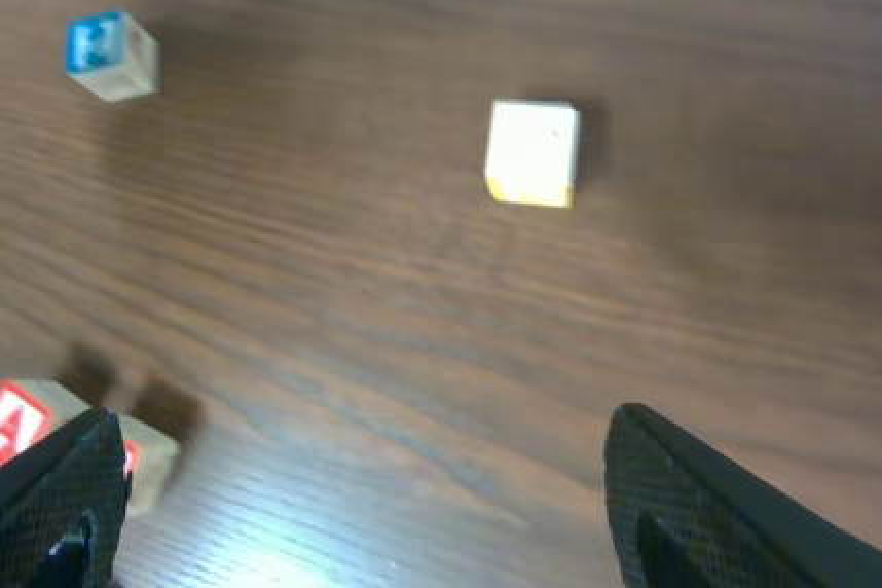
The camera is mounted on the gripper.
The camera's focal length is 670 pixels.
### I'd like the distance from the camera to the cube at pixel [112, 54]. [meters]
approx. 0.311 meters

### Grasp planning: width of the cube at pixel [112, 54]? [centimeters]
approx. 4.2 centimeters

